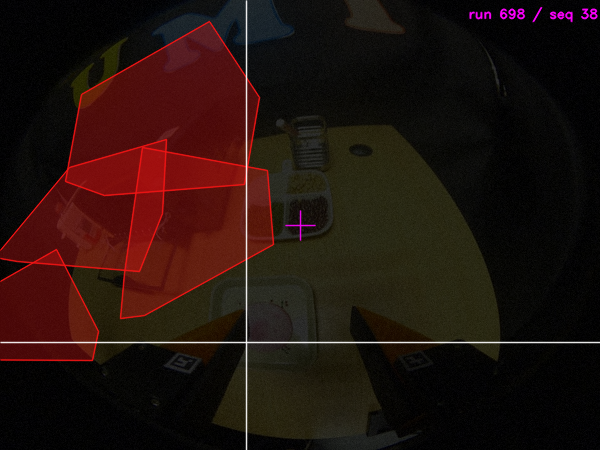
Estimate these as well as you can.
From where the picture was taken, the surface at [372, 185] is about 34.5 cm away.
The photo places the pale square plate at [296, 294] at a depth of 24.8 cm.
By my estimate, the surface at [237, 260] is 29.9 cm from the camera.
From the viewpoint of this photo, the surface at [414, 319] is 19.7 cm away.
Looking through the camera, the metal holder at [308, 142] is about 34.1 cm away.
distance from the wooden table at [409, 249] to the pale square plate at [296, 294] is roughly 17.4 cm
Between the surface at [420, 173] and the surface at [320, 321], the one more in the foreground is the surface at [320, 321].
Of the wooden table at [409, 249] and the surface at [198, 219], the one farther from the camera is the surface at [198, 219].
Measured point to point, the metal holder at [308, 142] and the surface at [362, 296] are 30.2 cm apart.
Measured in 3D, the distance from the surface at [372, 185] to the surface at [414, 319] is 26.3 cm.
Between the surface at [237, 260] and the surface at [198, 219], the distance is 10.3 cm.
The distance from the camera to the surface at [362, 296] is 23.3 cm.
